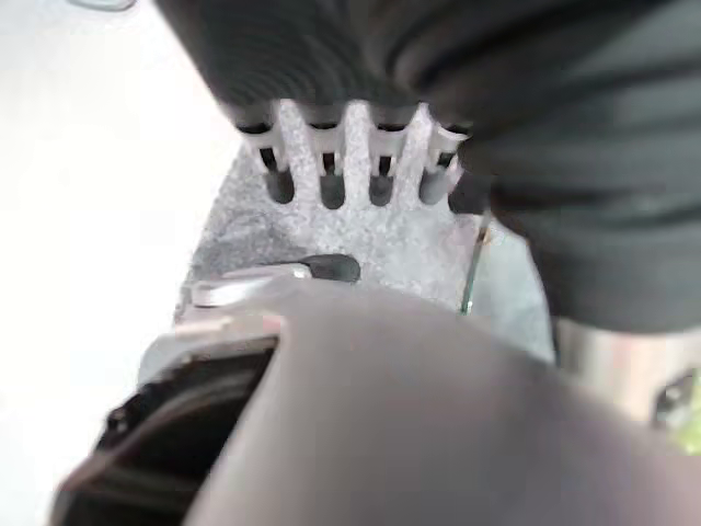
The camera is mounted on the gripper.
The range from the camera to the point at (x=186, y=510) is seven centimetres.
The depth of the point at (x=578, y=299) is six centimetres.
With the point at (x=575, y=452) set to zero depth, the point at (x=126, y=205) sits at fifty-seven centimetres.
The point at (x=411, y=470) is at a depth of eight centimetres.
From the point at (x=575, y=452) to the point at (x=411, y=470) it is three centimetres.
Relative to the camera, the point at (x=260, y=23) sits at a depth of six centimetres.
Along the camera's viewing axis, the point at (x=400, y=473) is seven centimetres out.
